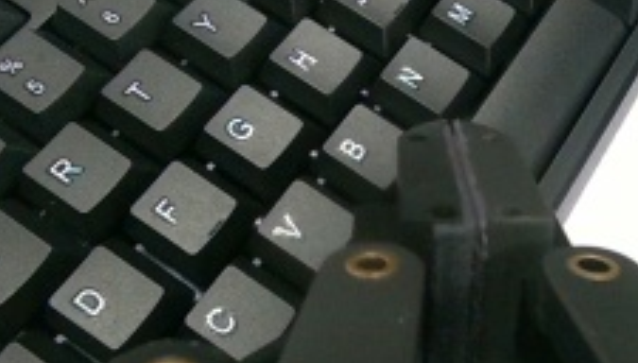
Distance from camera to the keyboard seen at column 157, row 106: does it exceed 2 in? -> yes
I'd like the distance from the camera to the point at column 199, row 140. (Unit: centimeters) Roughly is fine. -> 12 cm from the camera.
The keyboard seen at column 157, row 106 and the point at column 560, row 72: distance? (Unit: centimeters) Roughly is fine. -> Just about 8 cm.
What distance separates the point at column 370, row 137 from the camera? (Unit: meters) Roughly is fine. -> Around 0.11 m.
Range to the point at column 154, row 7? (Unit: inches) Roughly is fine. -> I'd estimate 5 in.
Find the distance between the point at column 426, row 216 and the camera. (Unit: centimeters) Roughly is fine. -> Its depth is about 8 cm.
